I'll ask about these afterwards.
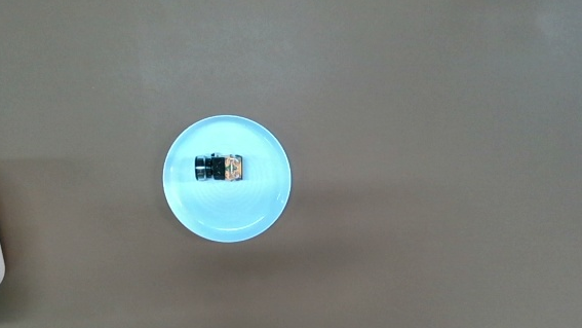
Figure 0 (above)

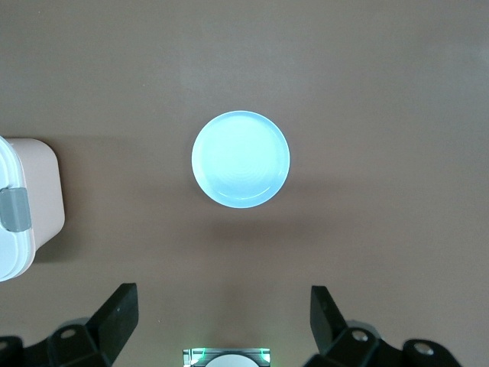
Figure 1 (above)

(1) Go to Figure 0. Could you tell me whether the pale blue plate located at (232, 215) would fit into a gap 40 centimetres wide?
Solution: yes
